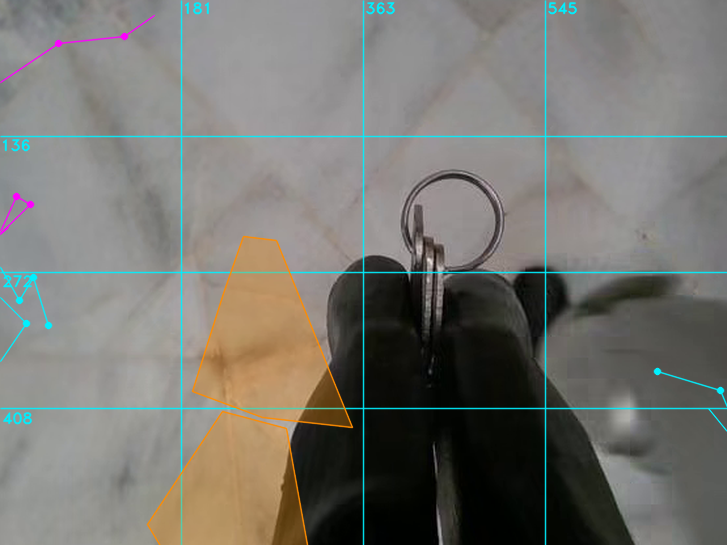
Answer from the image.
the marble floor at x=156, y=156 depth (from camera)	71 cm
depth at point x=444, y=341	7 cm
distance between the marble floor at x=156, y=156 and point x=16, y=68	25 cm
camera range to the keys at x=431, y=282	8 cm
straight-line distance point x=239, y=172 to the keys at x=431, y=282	64 cm
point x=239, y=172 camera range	68 cm
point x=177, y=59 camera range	69 cm
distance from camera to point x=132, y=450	75 cm
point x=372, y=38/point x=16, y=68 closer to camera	point x=372, y=38
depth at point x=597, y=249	61 cm
